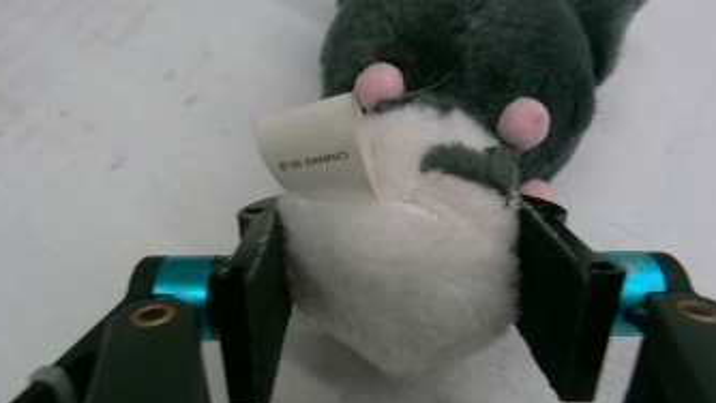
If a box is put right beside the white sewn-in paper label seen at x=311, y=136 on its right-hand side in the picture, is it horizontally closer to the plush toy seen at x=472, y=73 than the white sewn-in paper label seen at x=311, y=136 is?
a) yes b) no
a)
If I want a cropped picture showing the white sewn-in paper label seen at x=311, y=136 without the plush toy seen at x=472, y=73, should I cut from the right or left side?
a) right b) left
a)
